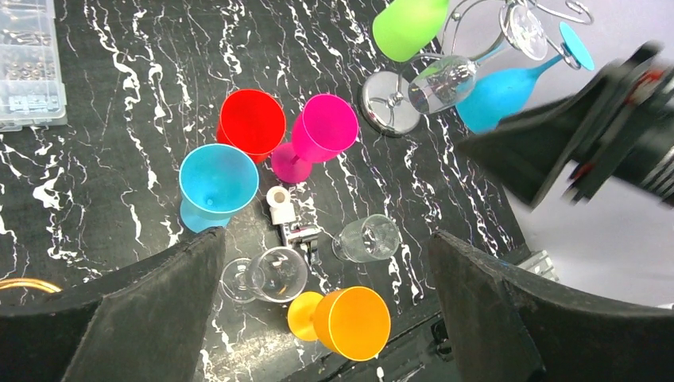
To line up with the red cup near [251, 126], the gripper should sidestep left.
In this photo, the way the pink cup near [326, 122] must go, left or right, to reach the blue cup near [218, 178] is left.
